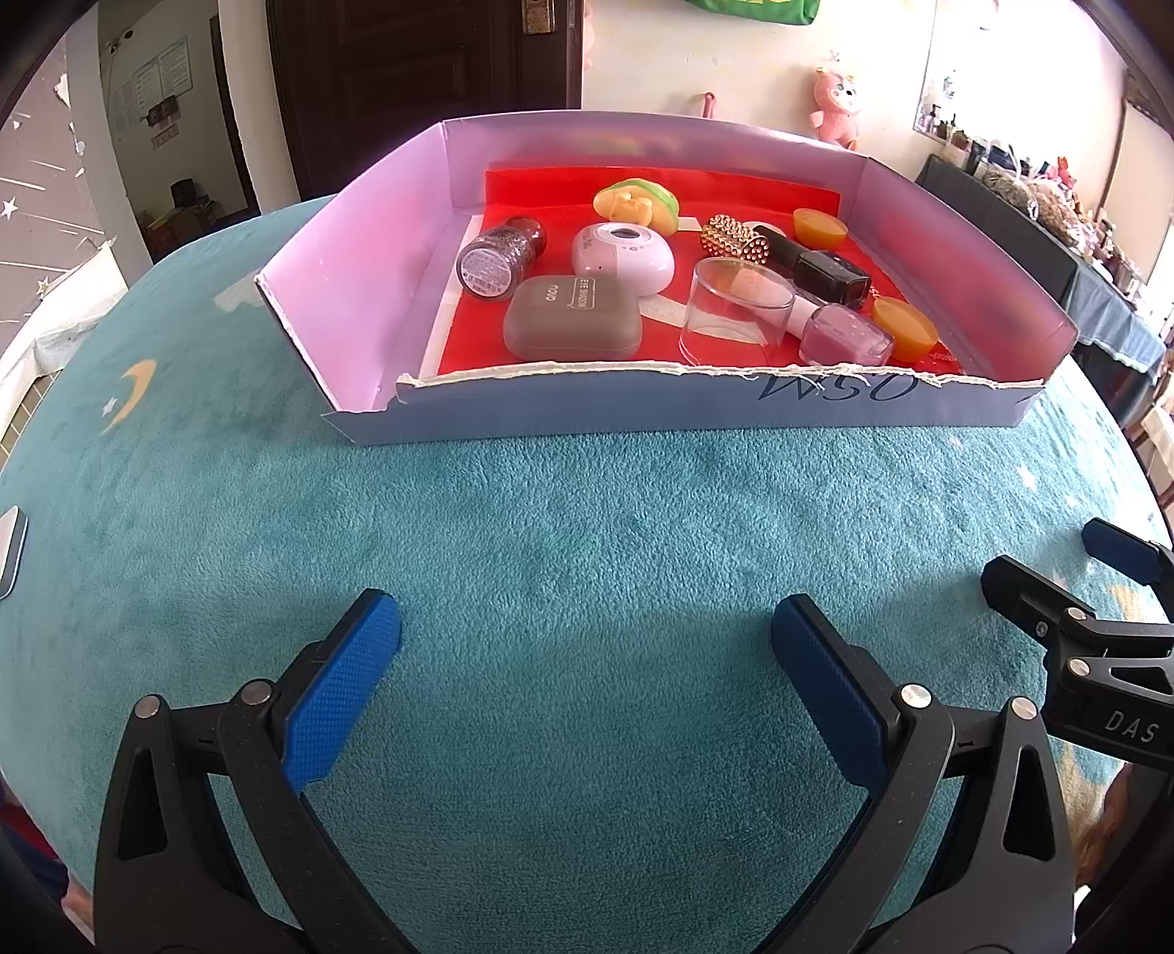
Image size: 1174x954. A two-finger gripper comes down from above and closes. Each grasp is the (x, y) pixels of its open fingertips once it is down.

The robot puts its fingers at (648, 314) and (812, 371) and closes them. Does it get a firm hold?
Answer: Yes

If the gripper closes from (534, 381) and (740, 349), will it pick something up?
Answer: No

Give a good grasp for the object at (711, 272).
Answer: [[660, 286], [814, 406]]

